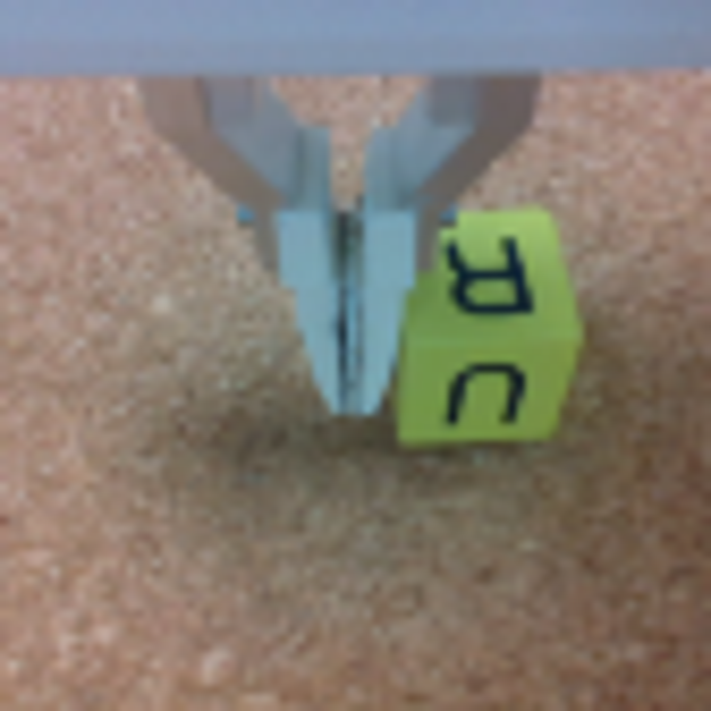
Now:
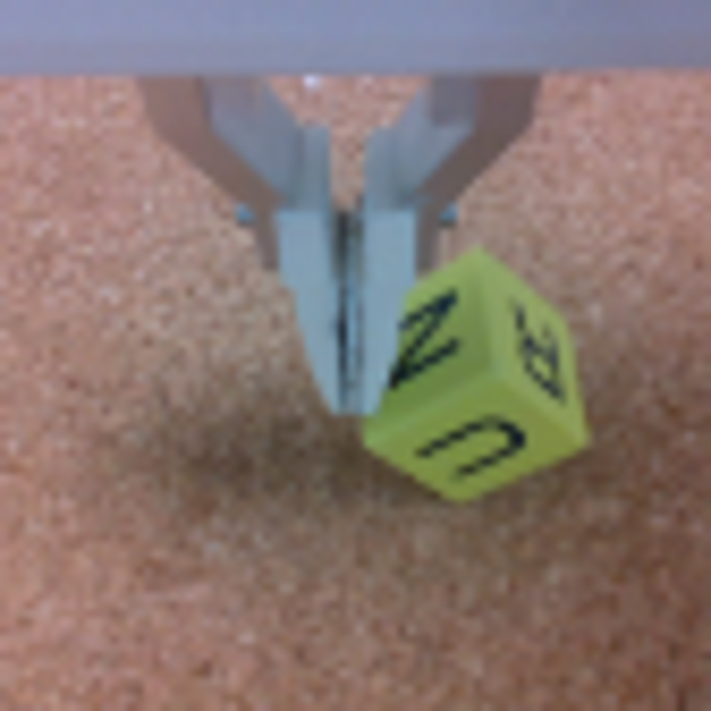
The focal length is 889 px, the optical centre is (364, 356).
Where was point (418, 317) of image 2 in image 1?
moved
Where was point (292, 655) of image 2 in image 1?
[579, 558]
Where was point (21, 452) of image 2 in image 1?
[276, 360]
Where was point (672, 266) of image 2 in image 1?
out of view
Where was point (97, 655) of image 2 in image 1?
[376, 552]
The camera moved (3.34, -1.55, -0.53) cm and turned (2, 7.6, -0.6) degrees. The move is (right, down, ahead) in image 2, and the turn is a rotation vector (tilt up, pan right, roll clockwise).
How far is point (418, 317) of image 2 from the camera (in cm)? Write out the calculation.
In image 1: it moved, so can't triangulate
Depth by eye ≈ 19.0 cm
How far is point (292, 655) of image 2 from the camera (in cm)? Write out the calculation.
In image 1: (579, 558)
Lens distortion: small
With the camera's turn undone = (579, 558) rotated by (-2, -7.6, 0.6) degrees = (456, 588)
Disparity in x = 456 - 292 = 164 px
Pixels from centre = 456 - 364 = 92 px
Depth = (focal length · move right - pixels from centre · move ahead) / disparity = (889 · 3.34 - 92 · (-0.53)) / 164 = (2969.26 - (-48.76)) / 164 = 3018.02 / 164 = 18.4 cm
